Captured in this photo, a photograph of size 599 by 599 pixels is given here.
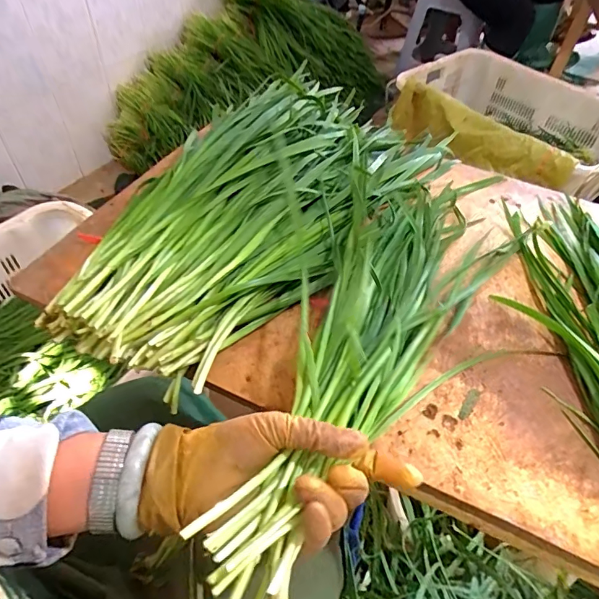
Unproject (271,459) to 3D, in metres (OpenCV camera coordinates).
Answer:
(-0.017, 0.101, 0.282)

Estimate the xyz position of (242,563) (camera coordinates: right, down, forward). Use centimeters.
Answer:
(-3.1, 14.3, 24.3)

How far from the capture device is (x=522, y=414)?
1.232ft

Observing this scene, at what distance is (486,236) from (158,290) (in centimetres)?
37.0

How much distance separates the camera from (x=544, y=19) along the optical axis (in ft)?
5.610

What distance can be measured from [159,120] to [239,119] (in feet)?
3.141

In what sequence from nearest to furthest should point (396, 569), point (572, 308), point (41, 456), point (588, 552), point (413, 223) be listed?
point (41, 456) < point (588, 552) < point (572, 308) < point (413, 223) < point (396, 569)

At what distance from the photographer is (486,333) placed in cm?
43.0

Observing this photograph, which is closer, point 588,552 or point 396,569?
point 588,552

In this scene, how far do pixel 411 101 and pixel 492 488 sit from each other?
49.47 inches

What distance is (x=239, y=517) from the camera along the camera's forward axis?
264 mm

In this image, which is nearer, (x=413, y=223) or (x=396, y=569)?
(x=413, y=223)

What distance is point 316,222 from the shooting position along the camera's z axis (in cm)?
47.1

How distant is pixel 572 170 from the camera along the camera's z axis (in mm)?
1077

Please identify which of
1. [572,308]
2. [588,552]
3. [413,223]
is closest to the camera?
[588,552]

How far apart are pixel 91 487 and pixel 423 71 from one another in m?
1.542

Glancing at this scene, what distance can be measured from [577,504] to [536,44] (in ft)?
6.517

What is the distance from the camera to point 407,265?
1.558 ft

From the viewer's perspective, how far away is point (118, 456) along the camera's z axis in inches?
11.01

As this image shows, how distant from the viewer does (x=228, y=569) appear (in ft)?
0.787

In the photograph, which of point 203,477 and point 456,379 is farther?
point 456,379

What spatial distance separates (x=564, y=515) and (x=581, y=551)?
24 millimetres

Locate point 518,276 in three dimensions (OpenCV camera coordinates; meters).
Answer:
(0.235, -0.024, 0.482)
